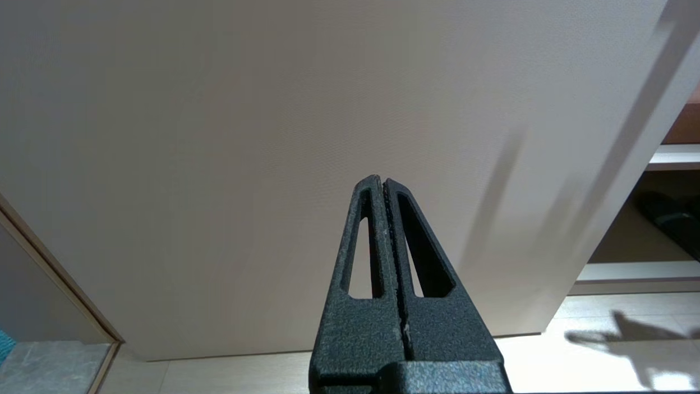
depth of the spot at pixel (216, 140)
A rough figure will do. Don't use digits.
Four hundred sixty-three millimetres
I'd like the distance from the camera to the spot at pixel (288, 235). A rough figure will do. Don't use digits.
Five hundred seventy-seven millimetres
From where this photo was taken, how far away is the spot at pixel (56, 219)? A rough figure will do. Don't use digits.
Five hundred twenty-seven millimetres
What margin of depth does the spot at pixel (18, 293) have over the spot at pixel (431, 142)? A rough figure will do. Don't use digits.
Two hundred twenty-one millimetres
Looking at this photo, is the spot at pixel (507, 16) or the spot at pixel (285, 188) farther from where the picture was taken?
The spot at pixel (285, 188)
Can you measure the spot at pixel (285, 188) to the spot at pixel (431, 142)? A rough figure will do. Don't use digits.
Two hundred eleven millimetres
